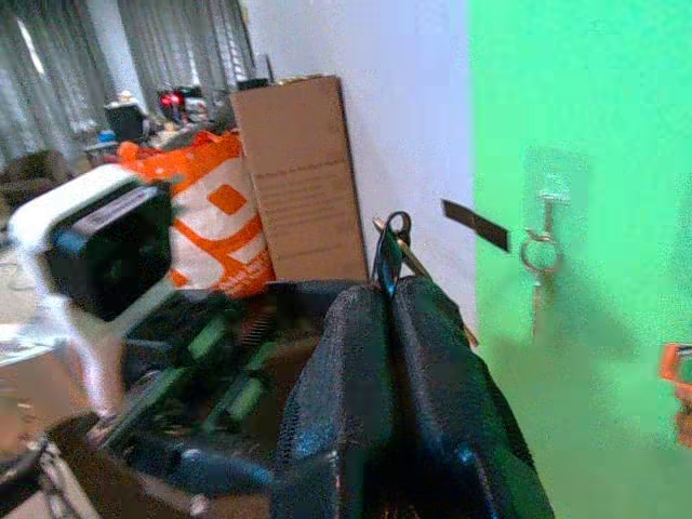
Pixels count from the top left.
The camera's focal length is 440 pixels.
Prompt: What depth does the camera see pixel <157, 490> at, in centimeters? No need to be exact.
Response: 13 cm

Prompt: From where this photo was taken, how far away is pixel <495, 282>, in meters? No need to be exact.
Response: 0.33 m

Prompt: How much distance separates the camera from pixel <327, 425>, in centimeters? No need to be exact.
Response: 6 cm

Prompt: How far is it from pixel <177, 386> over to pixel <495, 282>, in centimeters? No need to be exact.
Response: 25 cm

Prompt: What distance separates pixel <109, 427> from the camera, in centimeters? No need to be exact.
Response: 13 cm

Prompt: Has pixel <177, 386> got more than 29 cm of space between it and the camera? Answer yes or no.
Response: no

